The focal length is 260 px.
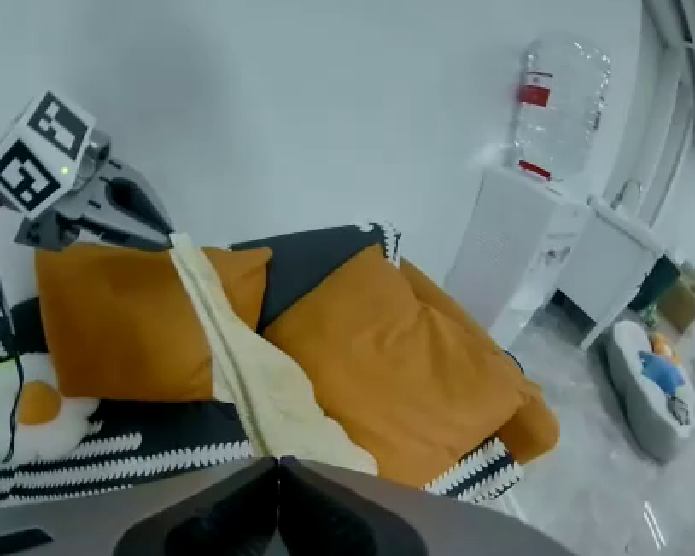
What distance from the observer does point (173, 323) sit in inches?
17.12

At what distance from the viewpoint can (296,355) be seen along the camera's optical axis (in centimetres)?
57.0

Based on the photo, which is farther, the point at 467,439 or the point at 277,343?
the point at 277,343

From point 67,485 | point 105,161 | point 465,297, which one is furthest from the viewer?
point 465,297

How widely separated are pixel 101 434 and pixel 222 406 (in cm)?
34.4

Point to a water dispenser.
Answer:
(547,147)

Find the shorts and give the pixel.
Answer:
(255, 386)

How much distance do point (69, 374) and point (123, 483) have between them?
0.302m

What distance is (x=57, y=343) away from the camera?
13.27 inches

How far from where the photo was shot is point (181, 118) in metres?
0.432

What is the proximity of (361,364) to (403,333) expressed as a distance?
0.115 metres

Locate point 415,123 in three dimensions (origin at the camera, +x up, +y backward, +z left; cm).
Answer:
(42.6, -70.3, -20.1)

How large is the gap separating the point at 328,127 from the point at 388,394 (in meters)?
0.607

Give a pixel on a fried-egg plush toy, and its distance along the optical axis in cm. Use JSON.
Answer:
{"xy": [41, 405], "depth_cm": 29.5}

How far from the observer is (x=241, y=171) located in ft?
1.820

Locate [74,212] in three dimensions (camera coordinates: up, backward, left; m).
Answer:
(0.074, -0.149, 0.231)

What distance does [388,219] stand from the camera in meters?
0.843

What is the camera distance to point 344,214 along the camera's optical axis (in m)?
0.756

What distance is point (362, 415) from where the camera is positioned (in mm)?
451

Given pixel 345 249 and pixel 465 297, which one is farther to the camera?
pixel 465 297
